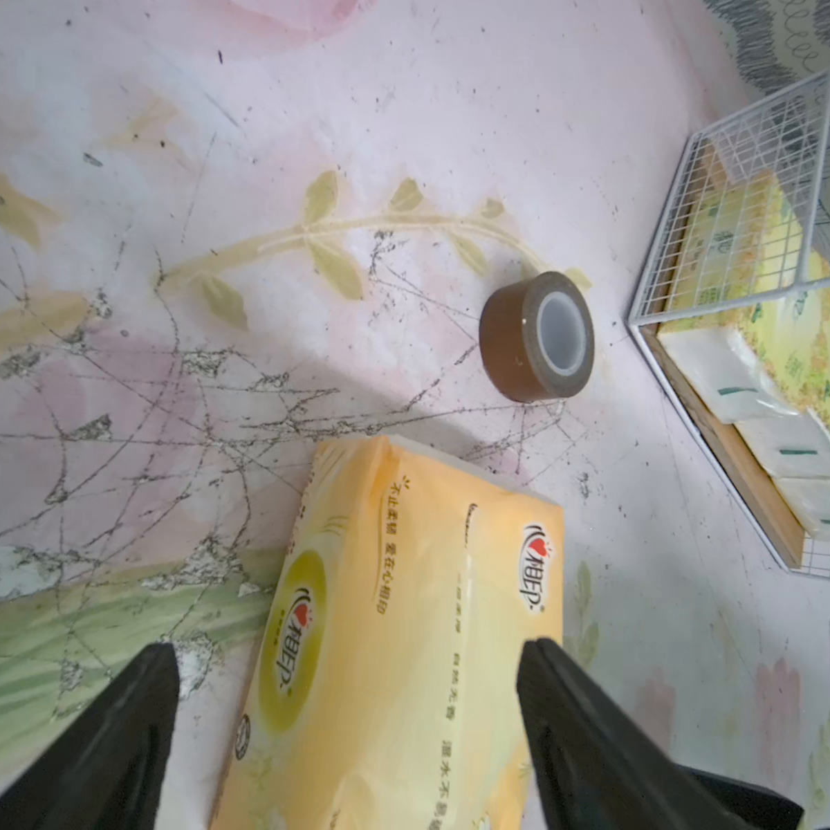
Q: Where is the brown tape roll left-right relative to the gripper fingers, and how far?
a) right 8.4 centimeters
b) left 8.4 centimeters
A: a) right 8.4 centimeters
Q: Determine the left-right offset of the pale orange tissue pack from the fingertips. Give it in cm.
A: Right 0.7 centimeters
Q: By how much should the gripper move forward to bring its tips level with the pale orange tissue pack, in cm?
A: 0.7 centimeters
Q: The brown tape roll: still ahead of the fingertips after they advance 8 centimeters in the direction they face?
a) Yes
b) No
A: a) Yes
